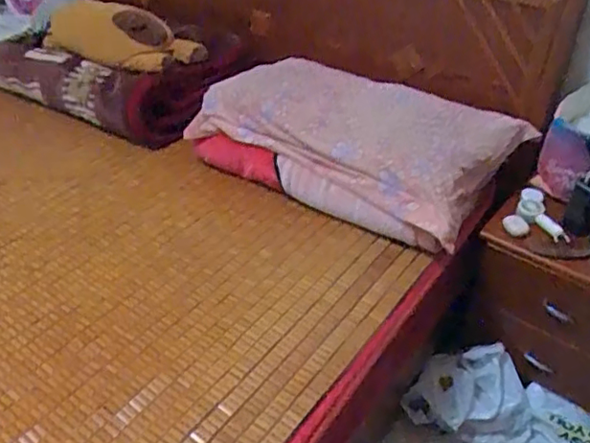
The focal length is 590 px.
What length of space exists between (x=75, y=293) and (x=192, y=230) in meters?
0.313

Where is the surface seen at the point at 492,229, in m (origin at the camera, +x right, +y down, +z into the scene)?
(0.481, 0.020, 1.425)

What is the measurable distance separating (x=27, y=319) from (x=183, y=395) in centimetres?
38.7

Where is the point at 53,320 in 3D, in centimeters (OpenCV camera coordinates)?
(-48.6, 19.9, 117.8)

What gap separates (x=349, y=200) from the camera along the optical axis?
4.606 feet

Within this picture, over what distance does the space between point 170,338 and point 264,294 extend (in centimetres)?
21.2

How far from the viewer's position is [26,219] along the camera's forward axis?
151.0 cm

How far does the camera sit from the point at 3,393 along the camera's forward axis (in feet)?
3.384

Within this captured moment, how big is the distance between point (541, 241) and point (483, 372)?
37.9 cm

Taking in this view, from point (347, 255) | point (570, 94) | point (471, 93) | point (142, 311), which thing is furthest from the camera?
point (471, 93)

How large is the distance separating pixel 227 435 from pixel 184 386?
0.135m

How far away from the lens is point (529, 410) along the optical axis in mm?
1509

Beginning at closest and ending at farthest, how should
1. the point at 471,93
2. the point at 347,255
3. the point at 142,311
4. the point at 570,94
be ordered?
the point at 142,311 < the point at 347,255 < the point at 570,94 < the point at 471,93

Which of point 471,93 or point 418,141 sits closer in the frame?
point 418,141

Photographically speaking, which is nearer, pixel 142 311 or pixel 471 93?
pixel 142 311

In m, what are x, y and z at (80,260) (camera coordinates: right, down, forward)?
(-0.484, 0.088, 1.324)

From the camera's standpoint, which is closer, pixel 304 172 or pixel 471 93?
pixel 304 172

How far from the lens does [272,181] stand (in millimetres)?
1538

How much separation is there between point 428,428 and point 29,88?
5.084 feet

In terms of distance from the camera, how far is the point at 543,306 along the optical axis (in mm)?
1470

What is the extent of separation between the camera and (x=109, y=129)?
1.804 metres

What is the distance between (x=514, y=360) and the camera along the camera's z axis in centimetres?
154.0

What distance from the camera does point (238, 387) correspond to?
3.417ft
